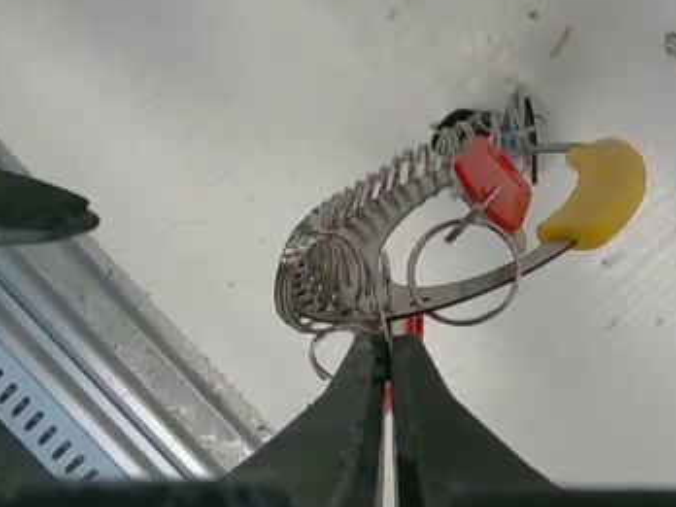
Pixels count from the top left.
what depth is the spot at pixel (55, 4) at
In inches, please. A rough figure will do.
Approx. 15 inches.
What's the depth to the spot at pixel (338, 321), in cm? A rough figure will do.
Approx. 15 centimeters.
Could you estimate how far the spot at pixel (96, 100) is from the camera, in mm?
Approx. 380 millimeters.
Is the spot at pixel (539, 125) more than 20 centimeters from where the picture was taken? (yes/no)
Yes.
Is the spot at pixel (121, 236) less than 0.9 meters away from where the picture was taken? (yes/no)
Yes.
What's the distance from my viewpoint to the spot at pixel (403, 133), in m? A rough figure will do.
Approx. 0.34 meters.
